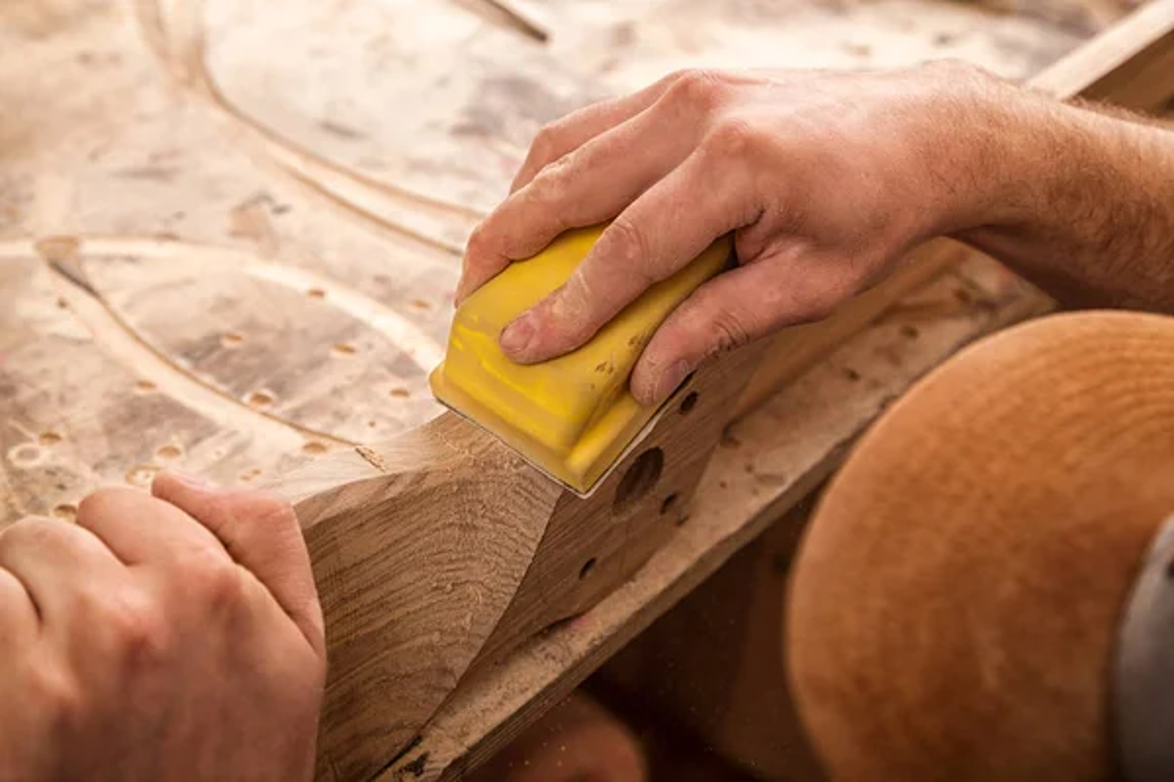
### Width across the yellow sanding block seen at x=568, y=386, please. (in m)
I'd say 0.069 metres.

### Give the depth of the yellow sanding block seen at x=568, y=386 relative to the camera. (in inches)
It's about 22.9 inches away.

